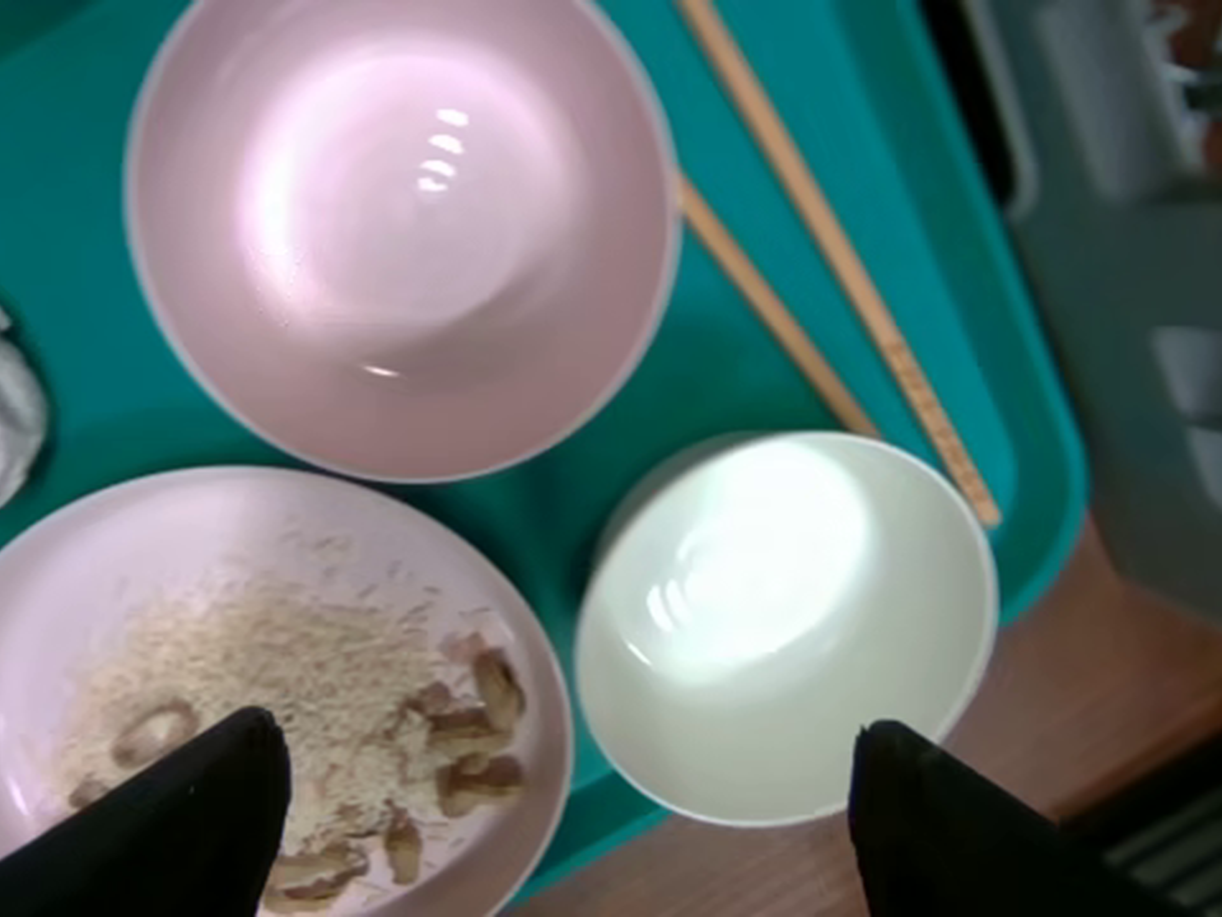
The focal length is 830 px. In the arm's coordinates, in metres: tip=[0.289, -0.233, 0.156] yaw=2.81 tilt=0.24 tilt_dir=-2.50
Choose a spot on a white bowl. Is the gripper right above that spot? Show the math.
White bowl: pixel (793, 602)
Spot straight below the gripper: (498, 440)
Offset right in the image ≈ 0.095 m
Offset up in the image ≈ -0.058 m
Image right, in the arm's axes = (cos(yaw), sin(yaw)) = (cos(2.81), sin(2.81)) = (-0.946, 0.326)
Image up, in the arm's axes = (-sin(yaw), cos(yaw)) = (-0.326, -0.946)
Move = offset right * image right + offset up * image up = 0.095 * (-0.946, 0.326) + (-0.058) * (-0.326, -0.946) = (-0.071, 0.086) m
Goal = tip + move = (0.289, -0.233) + (-0.071, 0.086) = (0.218, -0.147) m
Distance to move = sqrt((-0.071)^2 + 0.086^2) = 0.112 m
Lined up (within 0.02 m)? 0.112 >= 0.02, so no
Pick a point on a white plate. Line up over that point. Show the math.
White plate: pixel (182, 531)
Spot straight below the gripper: (498, 440)
Offset right in the image ≈ -0.090 m
Offset up in the image ≈ -0.024 m
Image right, in the arm's axes = (cos(yaw), sin(yaw)) = (cos(2.81), sin(2.81)) = (-0.946, 0.326)
Image up, in the arm's axes = (-sin(yaw), cos(yaw)) = (-0.326, -0.946)
Move = offset right * image right + offset up * image up = -0.090 * (-0.946, 0.326) + (-0.024) * (-0.326, -0.946) = (0.093, -0.007) m
Goal = tip + move = (0.289, -0.233) + (0.093, -0.007) = (0.382, -0.240) m
Distance to move = sqrt(0.093^2 + (-0.007)^2) = 0.093 m
Lined up before moving (within 0.02 m)? 0.093 >= 0.02, so no
